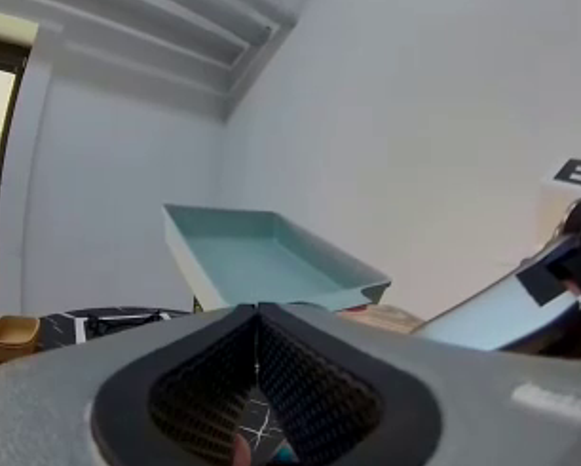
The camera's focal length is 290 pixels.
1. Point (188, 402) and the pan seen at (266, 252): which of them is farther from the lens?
the pan seen at (266, 252)
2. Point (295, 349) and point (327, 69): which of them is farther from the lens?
point (327, 69)
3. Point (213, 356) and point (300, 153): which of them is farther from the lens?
point (300, 153)
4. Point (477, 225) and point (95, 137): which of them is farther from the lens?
point (95, 137)
